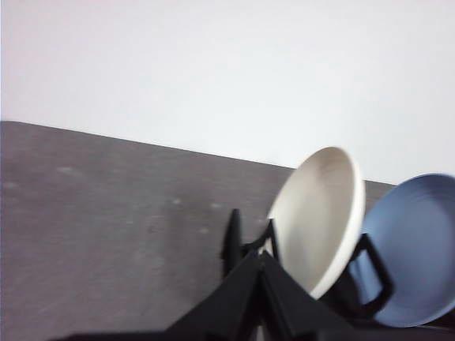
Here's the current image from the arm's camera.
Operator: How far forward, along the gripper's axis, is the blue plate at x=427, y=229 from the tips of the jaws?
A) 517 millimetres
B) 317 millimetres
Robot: B
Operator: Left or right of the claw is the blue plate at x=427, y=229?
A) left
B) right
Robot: B
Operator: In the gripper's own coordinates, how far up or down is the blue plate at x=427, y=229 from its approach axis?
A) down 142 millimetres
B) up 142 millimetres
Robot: A
